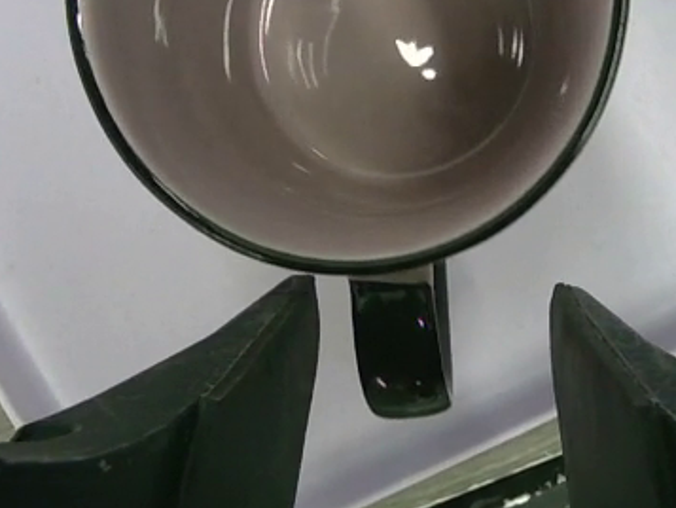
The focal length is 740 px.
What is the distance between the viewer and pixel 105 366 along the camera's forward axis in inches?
9.04

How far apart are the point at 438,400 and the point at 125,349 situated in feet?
0.384

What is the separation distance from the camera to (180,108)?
0.142 m

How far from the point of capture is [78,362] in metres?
0.231

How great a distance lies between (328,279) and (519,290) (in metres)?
0.054

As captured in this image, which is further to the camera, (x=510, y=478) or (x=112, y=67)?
(x=510, y=478)

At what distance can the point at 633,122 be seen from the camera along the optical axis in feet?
0.622

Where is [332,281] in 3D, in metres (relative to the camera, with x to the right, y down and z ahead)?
(-0.001, 0.008, 0.214)

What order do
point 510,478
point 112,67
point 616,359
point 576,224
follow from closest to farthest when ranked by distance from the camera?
point 616,359, point 112,67, point 576,224, point 510,478

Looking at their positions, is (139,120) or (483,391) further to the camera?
(483,391)

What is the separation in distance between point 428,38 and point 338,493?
0.133 m

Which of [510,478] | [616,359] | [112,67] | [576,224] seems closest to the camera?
[616,359]

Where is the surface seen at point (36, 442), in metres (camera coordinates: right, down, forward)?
(-0.027, 0.017, 0.072)

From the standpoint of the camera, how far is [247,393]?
9.5 cm

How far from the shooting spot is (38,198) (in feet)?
0.730

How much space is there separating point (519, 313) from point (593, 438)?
0.108 meters

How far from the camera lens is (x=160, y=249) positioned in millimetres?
219

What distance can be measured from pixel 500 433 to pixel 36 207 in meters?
0.145

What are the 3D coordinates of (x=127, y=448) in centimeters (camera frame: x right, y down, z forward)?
(-1.8, 1.7, 6.8)

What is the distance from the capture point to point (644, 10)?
0.184 metres

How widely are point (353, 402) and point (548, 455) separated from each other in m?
0.059

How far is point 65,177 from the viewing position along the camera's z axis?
220 mm

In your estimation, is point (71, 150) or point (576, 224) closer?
point (576, 224)
